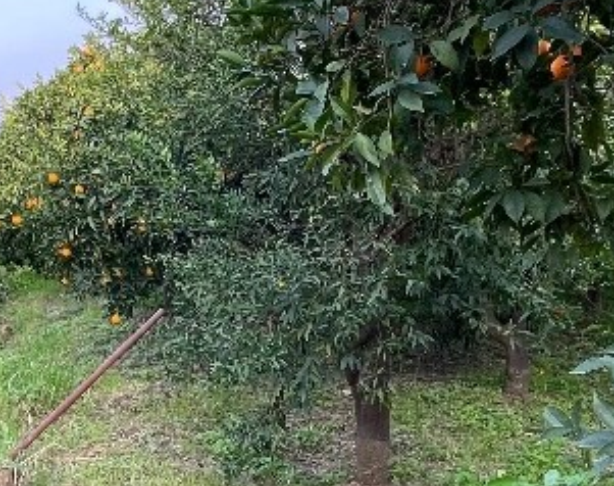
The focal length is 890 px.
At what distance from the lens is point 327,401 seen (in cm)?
513

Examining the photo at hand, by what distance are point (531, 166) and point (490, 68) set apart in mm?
227

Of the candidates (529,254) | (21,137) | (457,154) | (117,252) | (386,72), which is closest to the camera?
(386,72)

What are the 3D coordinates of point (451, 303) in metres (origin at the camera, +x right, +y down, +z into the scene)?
(0.64, 0.27, 3.99)

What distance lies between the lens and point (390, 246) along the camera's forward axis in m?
3.43

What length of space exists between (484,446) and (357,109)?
3.14 meters

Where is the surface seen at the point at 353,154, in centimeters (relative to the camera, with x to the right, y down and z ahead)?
(9, -17, 172)

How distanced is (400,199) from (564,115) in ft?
5.04

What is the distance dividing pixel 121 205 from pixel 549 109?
12.8 ft

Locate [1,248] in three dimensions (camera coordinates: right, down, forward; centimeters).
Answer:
(-286, 5, 823)

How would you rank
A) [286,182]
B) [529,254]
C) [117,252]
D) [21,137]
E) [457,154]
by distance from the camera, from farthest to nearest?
[21,137], [117,252], [286,182], [457,154], [529,254]

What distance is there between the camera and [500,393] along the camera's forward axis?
545cm

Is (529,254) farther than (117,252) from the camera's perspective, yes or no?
No

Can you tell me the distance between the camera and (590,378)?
5498 mm

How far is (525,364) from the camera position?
5.46m

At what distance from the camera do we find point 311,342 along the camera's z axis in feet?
11.5

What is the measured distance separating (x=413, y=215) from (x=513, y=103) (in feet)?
5.08

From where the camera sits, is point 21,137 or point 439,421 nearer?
point 439,421

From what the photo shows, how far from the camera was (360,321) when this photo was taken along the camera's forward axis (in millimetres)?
3302

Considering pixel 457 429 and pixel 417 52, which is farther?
pixel 457 429

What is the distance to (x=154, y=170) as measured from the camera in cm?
518

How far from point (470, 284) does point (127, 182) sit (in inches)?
90.5

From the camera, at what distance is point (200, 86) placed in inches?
201
